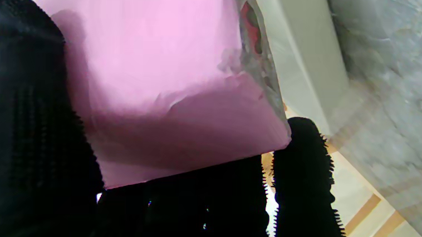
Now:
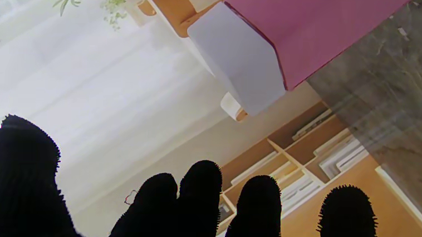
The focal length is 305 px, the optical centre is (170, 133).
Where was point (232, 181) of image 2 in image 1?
out of view
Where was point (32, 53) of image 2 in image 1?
hidden
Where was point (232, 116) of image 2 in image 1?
out of view
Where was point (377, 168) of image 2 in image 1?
out of view
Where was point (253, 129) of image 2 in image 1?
out of view
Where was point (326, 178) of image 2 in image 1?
out of view
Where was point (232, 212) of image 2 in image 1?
out of view
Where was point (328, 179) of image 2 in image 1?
out of view
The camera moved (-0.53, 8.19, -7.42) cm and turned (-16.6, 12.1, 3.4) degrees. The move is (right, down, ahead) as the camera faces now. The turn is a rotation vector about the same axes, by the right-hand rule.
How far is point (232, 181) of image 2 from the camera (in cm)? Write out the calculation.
Same point in image 1: out of view, so can't triangulate
Depth ≈ 47.0 cm
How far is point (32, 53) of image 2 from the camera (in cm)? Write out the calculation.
Same point in image 1: hidden, so can't triangulate
Depth ≈ 55.8 cm
